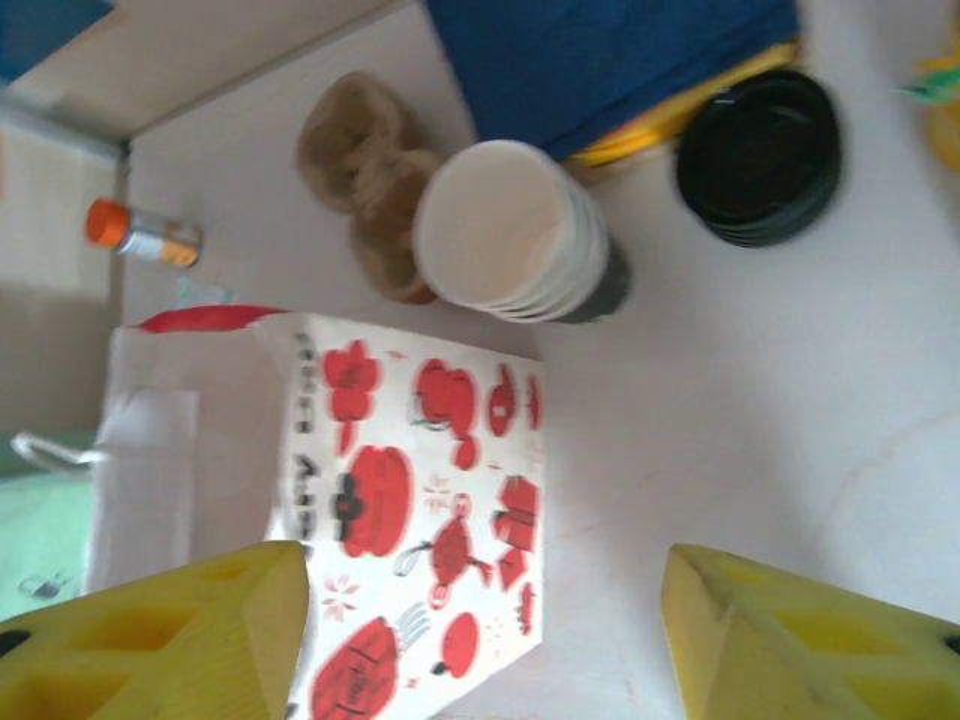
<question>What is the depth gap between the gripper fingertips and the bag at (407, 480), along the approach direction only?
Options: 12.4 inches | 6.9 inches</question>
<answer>6.9 inches</answer>
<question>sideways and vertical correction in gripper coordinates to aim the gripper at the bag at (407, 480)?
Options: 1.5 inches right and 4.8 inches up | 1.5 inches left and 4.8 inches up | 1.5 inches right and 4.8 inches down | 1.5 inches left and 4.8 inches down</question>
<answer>1.5 inches left and 4.8 inches down</answer>
